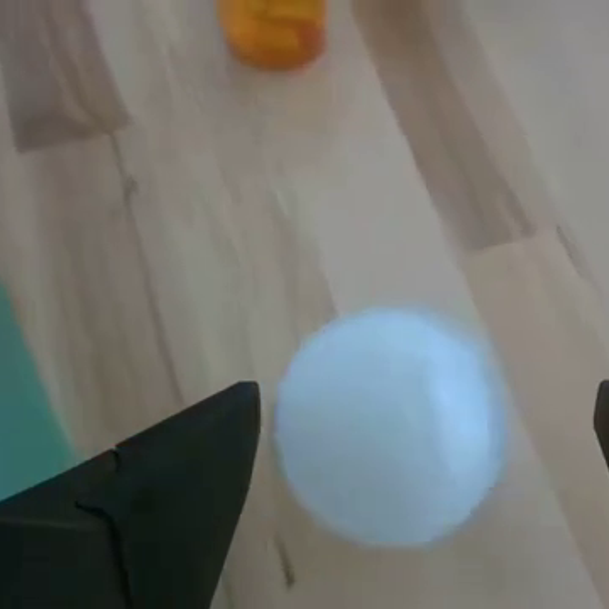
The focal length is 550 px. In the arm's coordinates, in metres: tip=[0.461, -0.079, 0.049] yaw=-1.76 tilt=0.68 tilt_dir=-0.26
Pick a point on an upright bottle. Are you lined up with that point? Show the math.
Upright bottle: at (393, 425)
Going straight down, the gripper lands at: (432, 401)
Offset right in the picture ≈ -0.008 m
Offset up in the picture ≈ -0.006 m
Picture right, in the arm's axes = (cos(yaw), sin(yaw)) = (cos(-1.76), sin(-1.76)) = (-0.188, -0.982)
Picture up, in the arm's axes = (-sin(yaw), cos(yaw)) = (0.982, -0.188)
Move = offset right × picture right + offset up × picture up = -0.008 × (-0.188, -0.982) + (-0.006) × (0.982, -0.188) = (-0.004, 0.009) m
Goal = tip + move = (0.461, -0.079) + (-0.004, 0.009) = (0.457, -0.070) m
Distance to move = √((-0.004)² + 0.009²) = 0.010 m
Lined up (within 0.02 m)? 0.010 < 0.02, so yes
